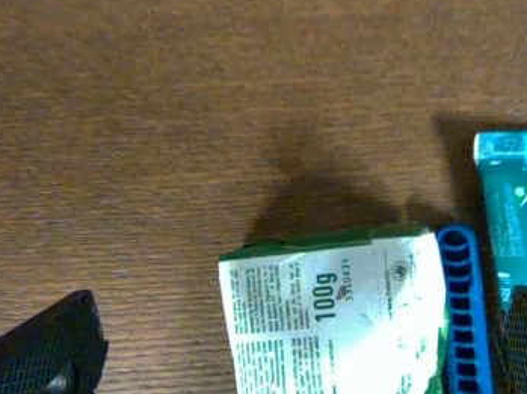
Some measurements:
Input: How far should the end effector advance along its axis to be level with the green packet at (332, 298) (cm)? Round it.
Output: 2
